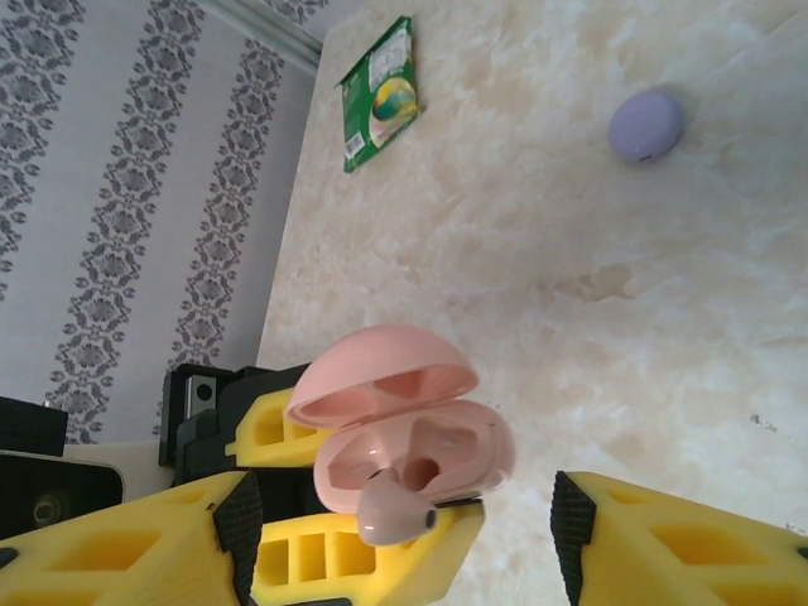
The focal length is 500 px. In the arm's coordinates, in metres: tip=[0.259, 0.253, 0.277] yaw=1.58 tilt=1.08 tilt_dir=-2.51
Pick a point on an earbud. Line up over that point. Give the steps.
Earbud: at (394, 514)
Going straight down, the gripper lands at: (477, 494)
Error right in the picture ≈ -0.008 m
Error up in the picture ≈ -0.004 m
Picture right, in the arm's axes = (cos(yaw), sin(yaw)) = (cos(1.58), sin(1.58)) = (-0.009, 1.000)
Picture up, in the arm's axes = (-sin(yaw), cos(yaw)) = (-1.000, -0.009)
Move = error right × picture right + error up × picture up = -0.008 × (-0.009, 1.000) + (-0.004) × (-1.000, -0.009) = (0.004, -0.008) m
Target = tip + move = (0.259, 0.253) + (0.004, -0.008) = (0.263, 0.245) m
Length of the move = √(0.004² + (-0.008)²) = 0.009 m
Already lined up (within 0.02 m)? 0.009 < 0.02, so yes
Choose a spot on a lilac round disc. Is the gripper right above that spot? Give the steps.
Lilac round disc: at (647, 126)
Going straight down, the gripper lands at: (477, 494)
Error right in the picture ≈ -0.017 m (measured in the arm's xy plane; from this camera angle, the point appears right of the landing spot)
Error up in the picture ≈ 0.233 m
Picture right, in the arm's axes = (cos(yaw), sin(yaw)) = (cos(1.58), sin(1.58)) = (-0.009, 1.000)
Picture up, in the arm's axes = (-sin(yaw), cos(yaw)) = (-1.000, -0.009)
Move = error right × picture right + error up × picture up = -0.017 × (-0.009, 1.000) + 0.233 × (-1.000, -0.009) = (-0.233, -0.019) m
Target = tip + move = (0.259, 0.253) + (-0.233, -0.019) = (0.026, 0.234) m
Length of the move = √((-0.233)² + (-0.019)²) = 0.234 m
Lined up (within 0.02 m)? 0.234 ≥ 0.02, so no
